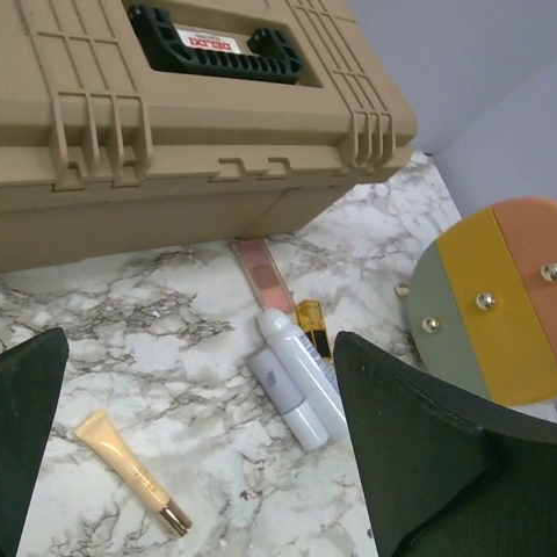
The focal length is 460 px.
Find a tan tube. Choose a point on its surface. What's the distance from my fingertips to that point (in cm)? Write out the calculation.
Where the fingertips would meet: at (199, 341), depth: about 14.9 cm
Tan tube: at (98, 432), depth: about 38.7 cm
Ahead = object depth - fingertip depth = 38.7 - 14.9 = 23.8 cm
Right of the fingertips: about -9.7 cm
Down from the fingertips: about 10.8 cm
Total distance = sqrt(ahead^2 + right^2 + down^2) = sqrt(23.8^2 + (-9.7)^2 + 10.8^2) = 27.9 cm
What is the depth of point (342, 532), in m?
0.460
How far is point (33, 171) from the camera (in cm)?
26.3
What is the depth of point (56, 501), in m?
0.360
